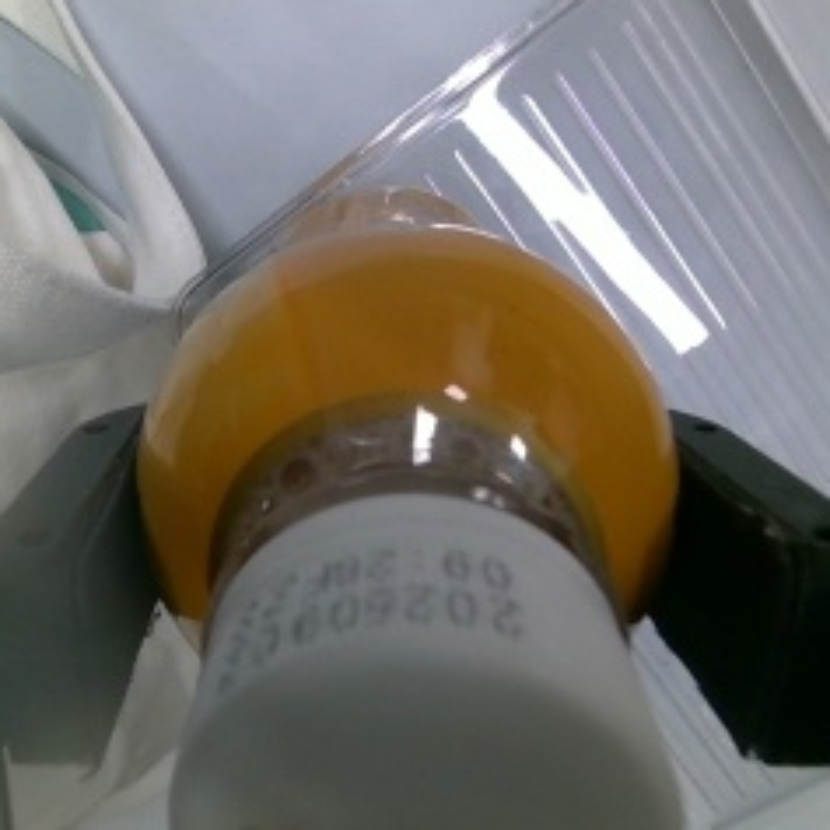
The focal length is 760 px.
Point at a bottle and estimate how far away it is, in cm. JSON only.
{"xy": [407, 474], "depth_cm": 6.7}
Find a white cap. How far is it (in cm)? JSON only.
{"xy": [422, 698], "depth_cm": 5.0}
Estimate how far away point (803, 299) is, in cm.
21.2
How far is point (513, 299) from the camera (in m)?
0.08
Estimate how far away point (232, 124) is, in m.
0.21
